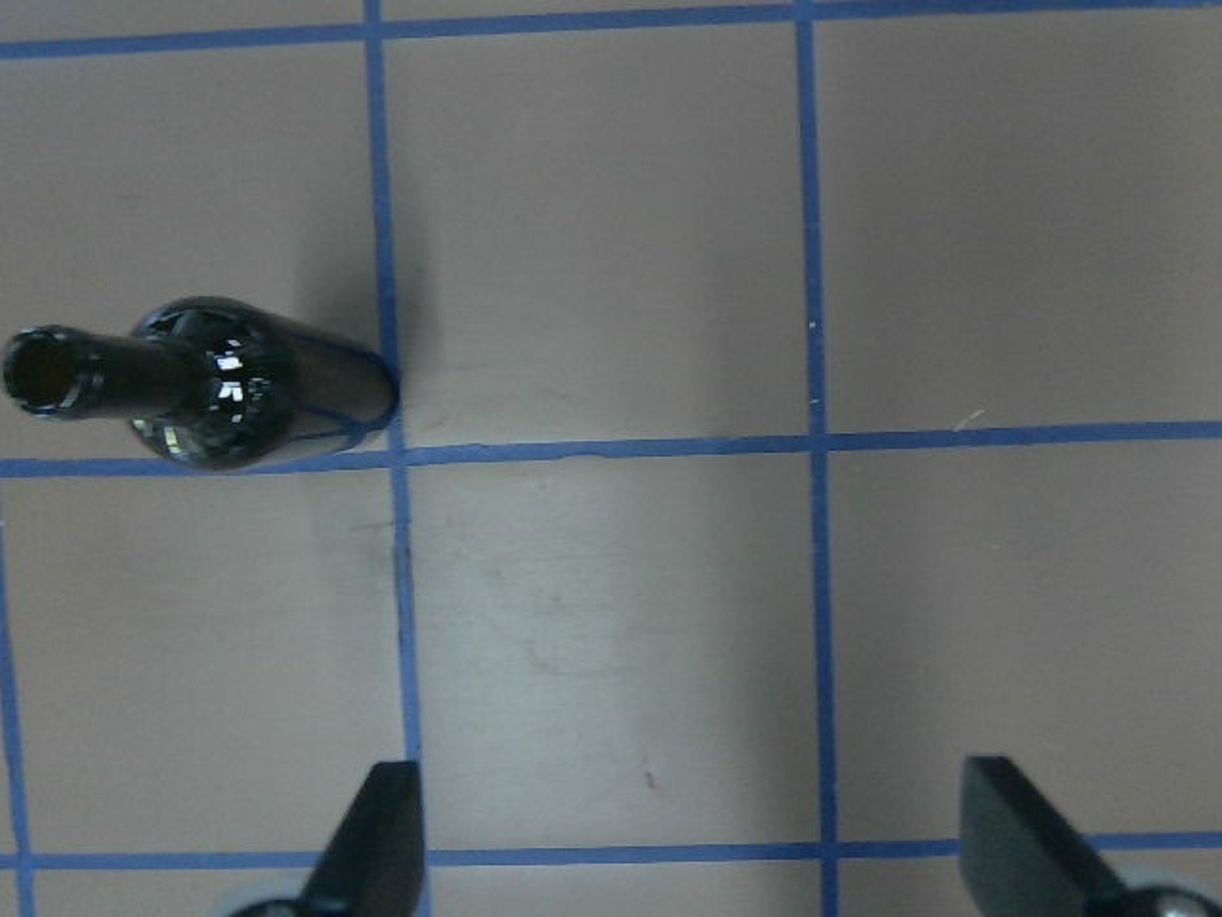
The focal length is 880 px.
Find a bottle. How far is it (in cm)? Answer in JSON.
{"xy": [222, 386], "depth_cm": 33.5}
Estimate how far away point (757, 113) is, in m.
0.492
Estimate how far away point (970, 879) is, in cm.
14.3
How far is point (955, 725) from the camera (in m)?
0.508
